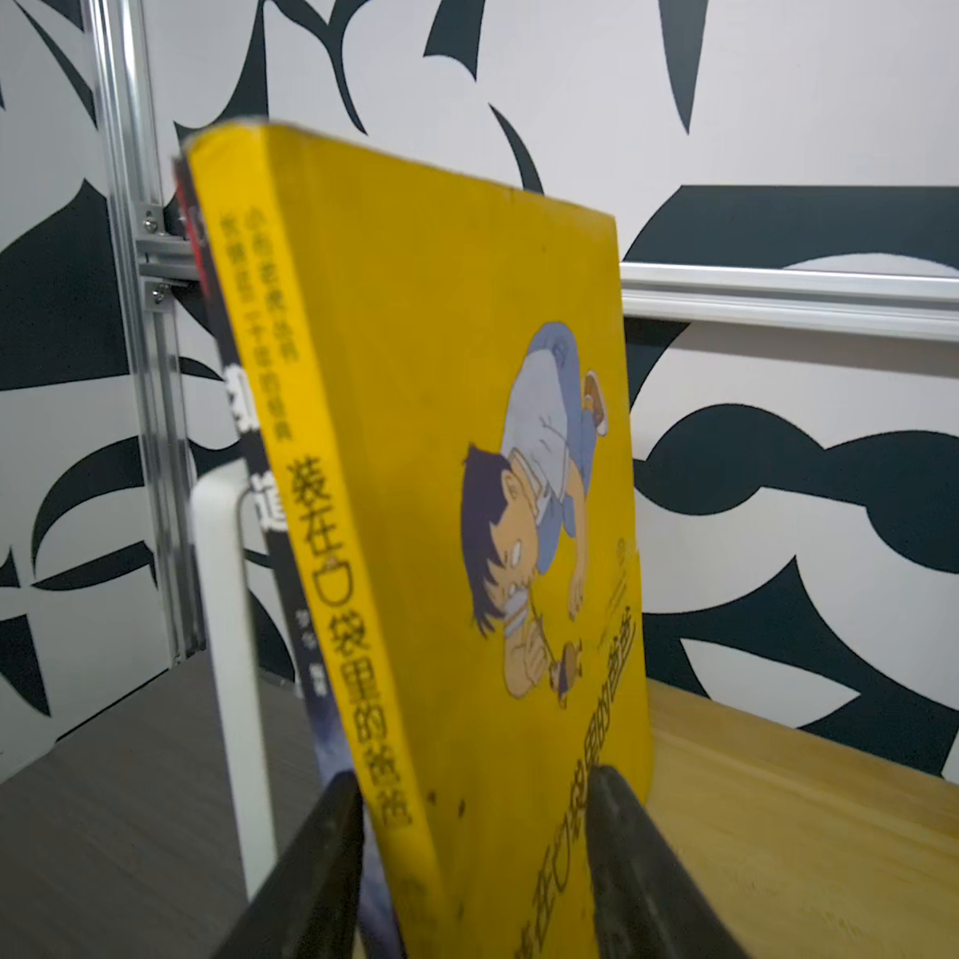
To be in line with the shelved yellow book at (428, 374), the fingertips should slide 1.0 centimetres left.
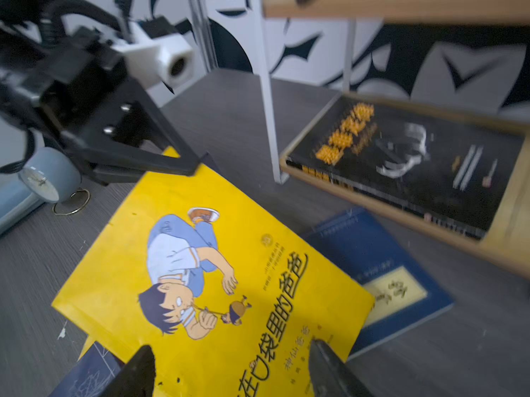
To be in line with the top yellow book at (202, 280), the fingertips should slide 2.5 centimetres left.
